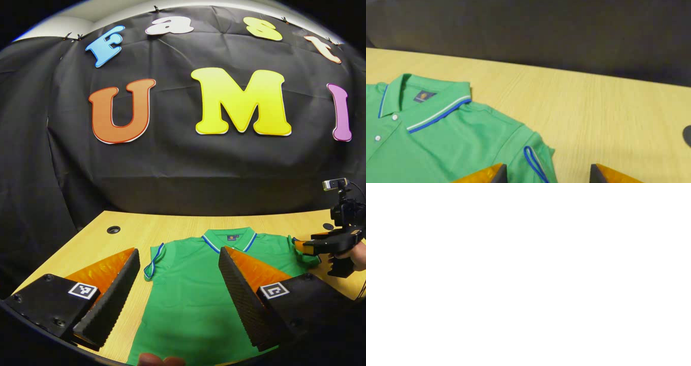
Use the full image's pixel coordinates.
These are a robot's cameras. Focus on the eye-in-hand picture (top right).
How far away from the viewer does the wooden counter seen at (x=620, y=107) sit? Answer in cm. -> I'd estimate 23.3 cm.
dist point (x=557, y=53) to the wooden counter seen at (x=620, y=107)? Answer in cm. -> 15.3 cm or so.
From this vantage point, how far off is point (x=557, y=53)? Answer in cm. -> Approximately 32.3 cm.
Estimate the distance from the camera to point (x=438, y=152). Answer in cm. -> Its depth is about 18.2 cm.
Judging by depth only, is point (x=633, y=15) nearer to the viewer than point (x=552, y=37)? -> Yes.
Can you estimate how far point (x=552, y=37) is from point (x=493, y=19)? Answer in cm. -> My estimate is 11.2 cm.
What's the distance from my viewpoint to point (x=411, y=52)? Answer in cm. -> Estimated at 41.9 cm.
